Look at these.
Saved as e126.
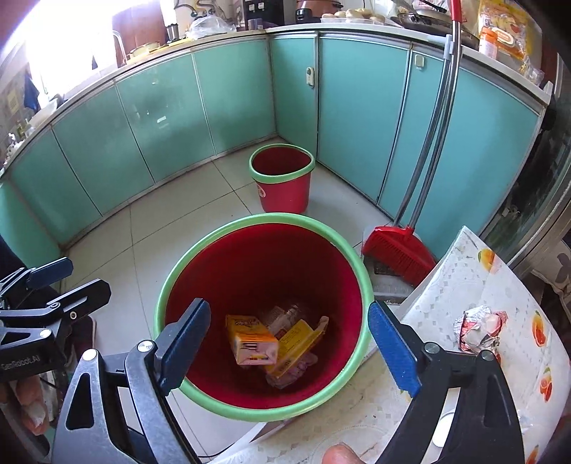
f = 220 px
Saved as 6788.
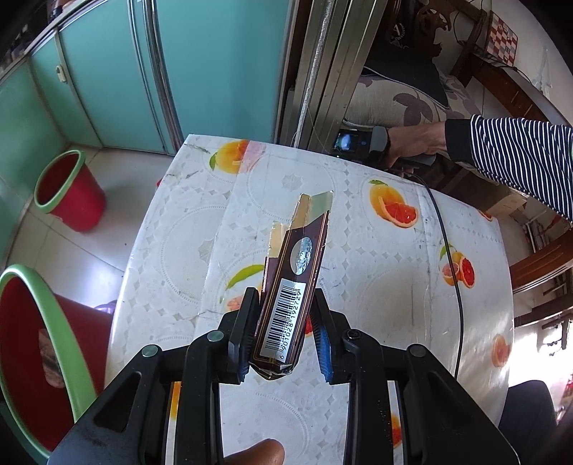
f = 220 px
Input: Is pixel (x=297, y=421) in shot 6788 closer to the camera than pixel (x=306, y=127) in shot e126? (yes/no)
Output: yes
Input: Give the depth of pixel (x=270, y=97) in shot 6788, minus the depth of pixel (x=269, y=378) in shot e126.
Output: 139mm
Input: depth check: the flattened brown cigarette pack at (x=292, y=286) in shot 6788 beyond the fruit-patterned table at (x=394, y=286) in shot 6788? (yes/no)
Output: no
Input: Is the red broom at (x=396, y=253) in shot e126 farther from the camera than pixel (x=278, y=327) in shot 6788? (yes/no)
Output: yes
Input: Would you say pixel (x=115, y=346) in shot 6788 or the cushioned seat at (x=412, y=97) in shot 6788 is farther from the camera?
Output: the cushioned seat at (x=412, y=97) in shot 6788
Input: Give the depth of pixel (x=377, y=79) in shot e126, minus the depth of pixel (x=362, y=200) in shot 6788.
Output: 314mm
